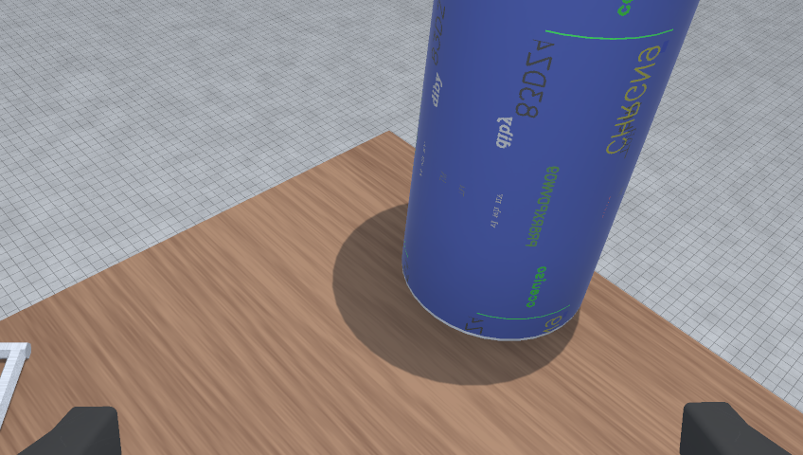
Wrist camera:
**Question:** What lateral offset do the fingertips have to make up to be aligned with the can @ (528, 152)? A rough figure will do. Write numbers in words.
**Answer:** right by twenty-six millimetres

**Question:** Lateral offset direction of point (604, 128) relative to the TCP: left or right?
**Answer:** right

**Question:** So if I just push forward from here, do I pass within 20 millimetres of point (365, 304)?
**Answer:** yes

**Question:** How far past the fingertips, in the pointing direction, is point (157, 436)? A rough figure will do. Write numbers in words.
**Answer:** thirty-two millimetres

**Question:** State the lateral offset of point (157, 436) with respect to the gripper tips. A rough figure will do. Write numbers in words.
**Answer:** left by fifty-five millimetres

